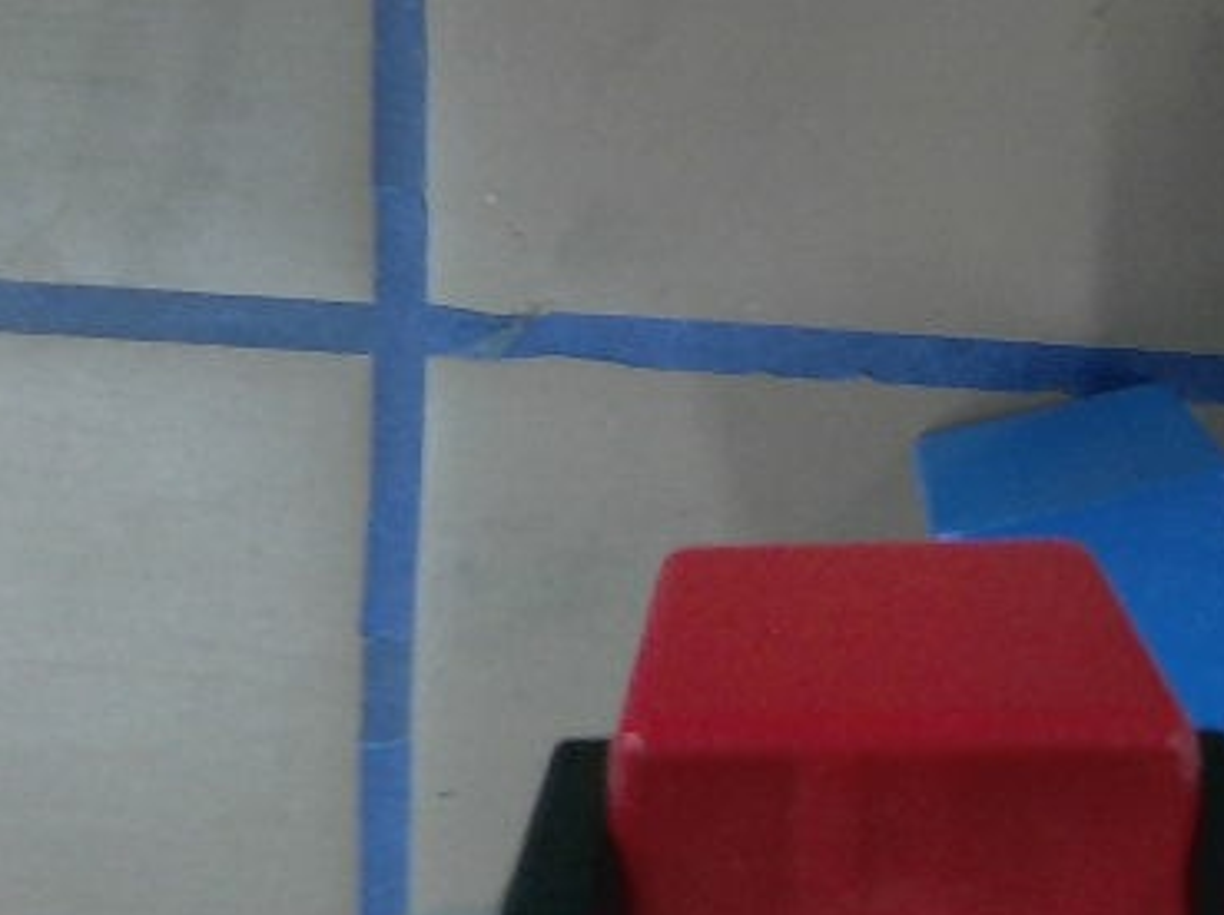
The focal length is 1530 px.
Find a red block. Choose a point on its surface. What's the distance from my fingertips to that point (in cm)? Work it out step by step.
Where the fingertips would meet: at (890, 827), depth ≈ 16.0 cm
Red block: at (903, 767), depth ≈ 12.4 cm
Forward = object depth - fingertip depth = 12.4 - 16.0 = -3.6 cm
Right of the fingertips ≈ -0.1 cm
Down from the fingertips ≈ -1.8 cm
Straight-line distance = √(forward² + right² + down²) = √((-3.6)² + (-0.1)² + (-1.8)²) = 4.0 cm
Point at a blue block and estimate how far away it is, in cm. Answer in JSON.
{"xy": [1116, 475], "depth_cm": 24.8}
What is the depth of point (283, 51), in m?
0.276
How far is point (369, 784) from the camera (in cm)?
30.5
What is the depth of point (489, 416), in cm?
28.9
